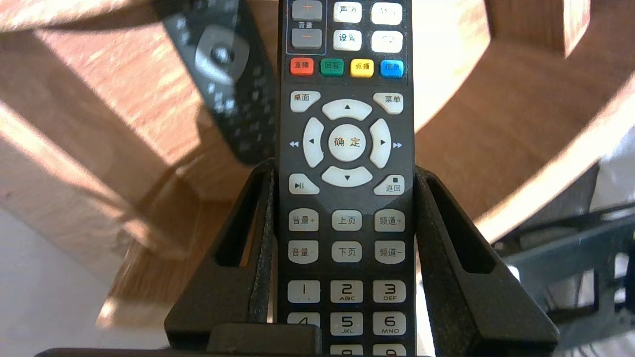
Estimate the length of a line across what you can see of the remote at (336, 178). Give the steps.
True size ≈ 4.0 cm
Opposite edges: (278, 178), (413, 178)
Size in pixels = 413 - 278 = 135 px
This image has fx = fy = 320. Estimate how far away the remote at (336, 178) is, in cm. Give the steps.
Distance from the camera = focal length · true size / size in pixels = 320 · 4.0 / 135 = 9.5 cm
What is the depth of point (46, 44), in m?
0.194
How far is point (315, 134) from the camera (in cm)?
9.6
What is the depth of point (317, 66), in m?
0.096
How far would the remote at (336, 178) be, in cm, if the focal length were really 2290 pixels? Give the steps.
Distance from the camera = focal length · true size / size in pixels = 2290 · 4.0 / 135 = 67.9 cm
